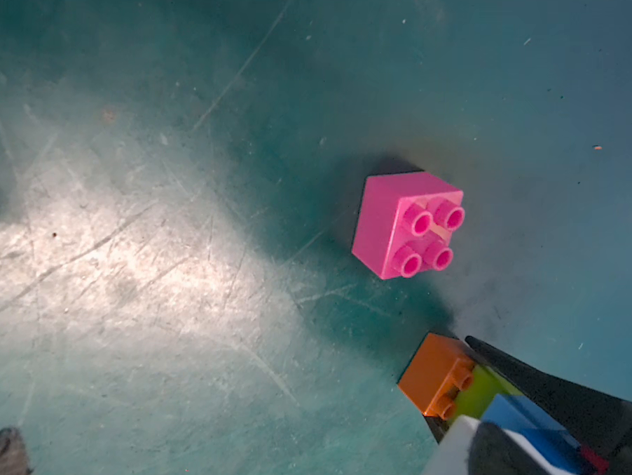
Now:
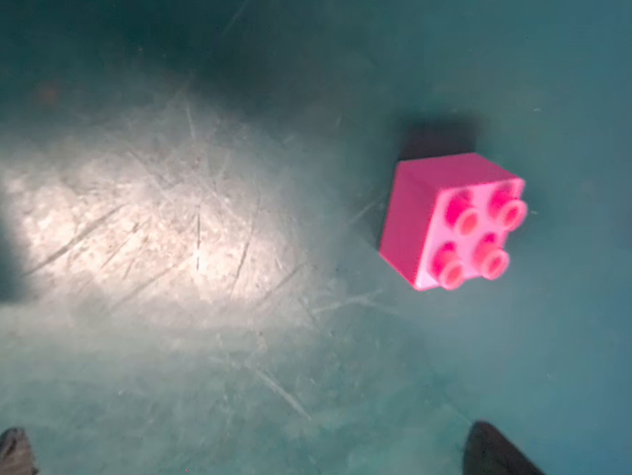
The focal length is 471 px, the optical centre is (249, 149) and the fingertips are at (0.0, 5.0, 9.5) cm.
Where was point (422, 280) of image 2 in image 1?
[386, 273]
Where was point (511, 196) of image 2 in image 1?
[455, 205]
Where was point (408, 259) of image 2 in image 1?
[374, 256]
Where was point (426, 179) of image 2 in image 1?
[388, 191]
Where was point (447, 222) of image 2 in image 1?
[405, 225]
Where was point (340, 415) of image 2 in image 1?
[319, 398]
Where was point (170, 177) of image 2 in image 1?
[193, 183]
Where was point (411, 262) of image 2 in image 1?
[377, 258]
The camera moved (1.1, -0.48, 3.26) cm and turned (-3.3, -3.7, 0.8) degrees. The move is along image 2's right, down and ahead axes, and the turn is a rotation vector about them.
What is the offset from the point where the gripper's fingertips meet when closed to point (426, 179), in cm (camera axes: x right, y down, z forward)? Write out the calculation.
Match in image 1: (388, 191)
Lens distortion: small, but non-square pixels can throw off triangulation
Estimated depth ≈ 13.4 cm
Right of the camera = (x − centre x) × depth / focal length = (426 − 249) × 13.4 / 471 = 5.0 cm
Down from the camera = (y − centre y) × depth / focal length = (179 − 149) × 13.4 / 471 = 0.9 cm
Offset = (right, down, depth) − fingertips = (5.0, 0.9, 13.4) − (0.0, 5.0, 9.5) = (5.0, -4.1, 3.9) cm
Is that point where the fingertips would close? no
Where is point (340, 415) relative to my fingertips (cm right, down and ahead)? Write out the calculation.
Match in image 1: (319, 398)
Lens distortion: small
With the camera's turn undone = (319, 398) rotated by (3.3, 3.7, -0.8) degrees = (351, 366)
Disparity in y = 366 − 415 = -49 px
Pixels from centre = 366 − 149 = 217 px
Depth = (focal length × move down − pixels from centre × move ahead) / disparity = (471 × (-0.48) − 217 × 3.26) / (-49) = (-226.08 − 707.42) / (-49) = -933.5 / (-49) = 19.1 cm
Right of the camera ≈ 3.7 cm
Down from the camera ≈ 10.1 cm
Offset = (right, down, depth) − fingertips = (3.7, 10.1, 19.1) − (0.0, 5.0, 9.5) = (3.7, 5.1, 9.6) cm
Is that point where the fingertips would close? no
